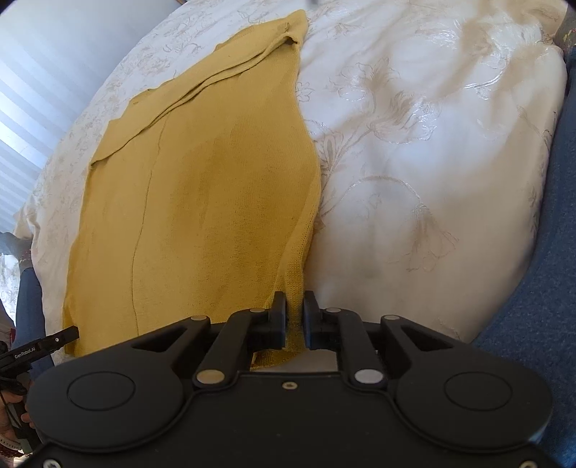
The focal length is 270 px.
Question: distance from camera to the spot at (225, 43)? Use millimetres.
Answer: ~384 millimetres

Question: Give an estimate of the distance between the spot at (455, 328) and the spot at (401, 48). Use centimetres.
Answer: ~26.2 centimetres

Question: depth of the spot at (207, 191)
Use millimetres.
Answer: ~236 millimetres

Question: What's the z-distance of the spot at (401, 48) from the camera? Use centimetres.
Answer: ~21.1 centimetres

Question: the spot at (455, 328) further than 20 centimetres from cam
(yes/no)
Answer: no

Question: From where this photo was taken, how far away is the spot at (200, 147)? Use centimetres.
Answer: ~26.4 centimetres

